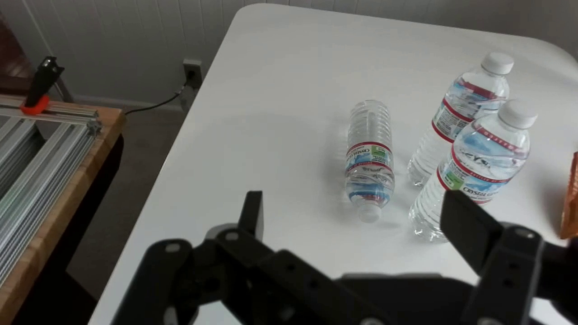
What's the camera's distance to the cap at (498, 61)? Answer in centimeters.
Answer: Approximately 34.2 centimetres
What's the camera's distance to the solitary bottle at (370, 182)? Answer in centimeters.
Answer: Approximately 40.4 centimetres
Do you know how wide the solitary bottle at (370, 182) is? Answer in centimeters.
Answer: Approximately 5.7 centimetres
